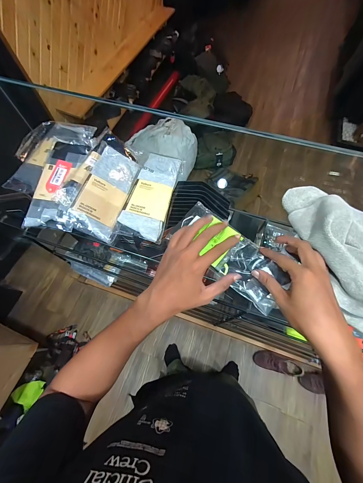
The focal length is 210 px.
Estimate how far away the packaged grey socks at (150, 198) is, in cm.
41.6
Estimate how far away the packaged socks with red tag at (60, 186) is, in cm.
40.7
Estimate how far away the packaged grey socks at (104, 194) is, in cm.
39.9
